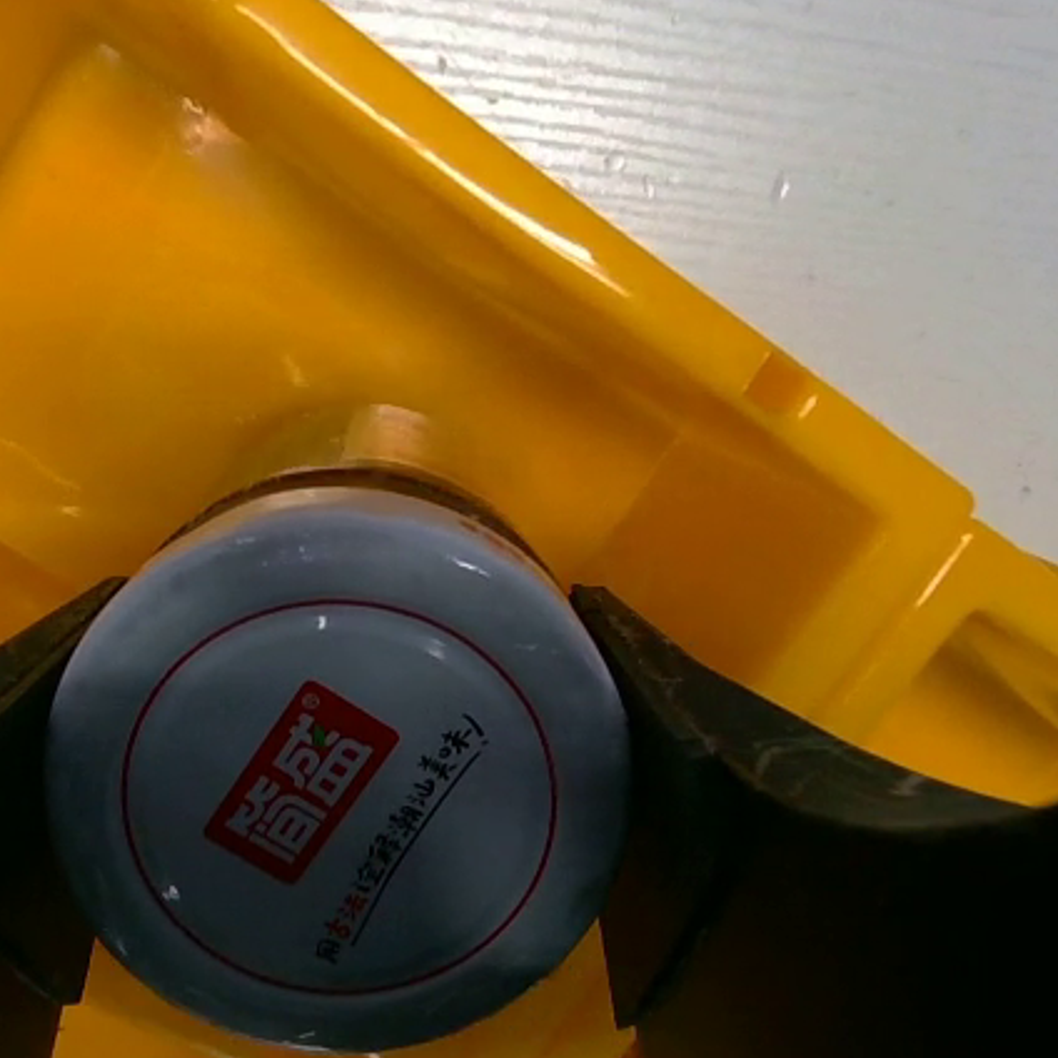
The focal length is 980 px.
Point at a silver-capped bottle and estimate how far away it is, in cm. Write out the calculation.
Position in the image: (340, 799)
Endpoints: (90, 914), (584, 631)
Size in the image = sqrt((584 - 90)**2 + (914 - 631)**2) = 569 px
Physical size ~ 5.8 cm
Distance = focal length * physical size / size in the image = 980 * 5.8 / 569 = 10.0 cm
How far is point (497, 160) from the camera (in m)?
0.120
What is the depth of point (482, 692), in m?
0.094
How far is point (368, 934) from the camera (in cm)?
10.0
